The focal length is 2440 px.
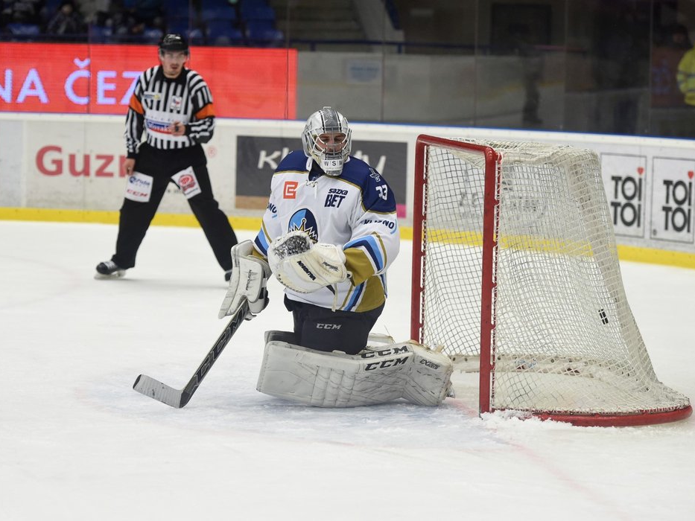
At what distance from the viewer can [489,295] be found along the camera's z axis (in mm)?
7015

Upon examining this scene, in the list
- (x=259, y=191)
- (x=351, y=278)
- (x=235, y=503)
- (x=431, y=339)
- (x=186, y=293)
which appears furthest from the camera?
(x=259, y=191)

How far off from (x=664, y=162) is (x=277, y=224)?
7.09m

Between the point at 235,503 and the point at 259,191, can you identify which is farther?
the point at 259,191

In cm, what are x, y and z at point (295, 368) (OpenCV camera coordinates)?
(-15, 32, 722)

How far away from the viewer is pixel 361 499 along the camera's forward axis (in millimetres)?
5574

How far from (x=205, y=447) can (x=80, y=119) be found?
37.1ft

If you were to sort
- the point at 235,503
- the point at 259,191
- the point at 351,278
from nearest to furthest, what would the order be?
the point at 235,503 → the point at 351,278 → the point at 259,191

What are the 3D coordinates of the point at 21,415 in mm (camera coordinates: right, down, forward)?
(-937, 447, 7033)

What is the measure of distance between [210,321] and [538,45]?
26.3 feet

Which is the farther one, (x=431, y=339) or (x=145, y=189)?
(x=145, y=189)

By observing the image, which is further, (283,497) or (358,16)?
(358,16)

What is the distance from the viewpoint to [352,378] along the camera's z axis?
23.6ft

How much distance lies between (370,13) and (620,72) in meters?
2.34

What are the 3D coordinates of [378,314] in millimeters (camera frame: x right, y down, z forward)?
(97, 168, 7594)

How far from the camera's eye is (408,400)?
24.6ft

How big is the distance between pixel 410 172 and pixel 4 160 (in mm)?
3070

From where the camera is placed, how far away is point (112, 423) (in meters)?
6.89

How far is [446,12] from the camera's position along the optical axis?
61.6 feet

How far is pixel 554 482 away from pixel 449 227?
3224 millimetres

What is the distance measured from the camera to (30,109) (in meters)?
17.6

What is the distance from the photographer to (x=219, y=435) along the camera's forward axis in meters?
6.65

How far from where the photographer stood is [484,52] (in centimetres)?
1792
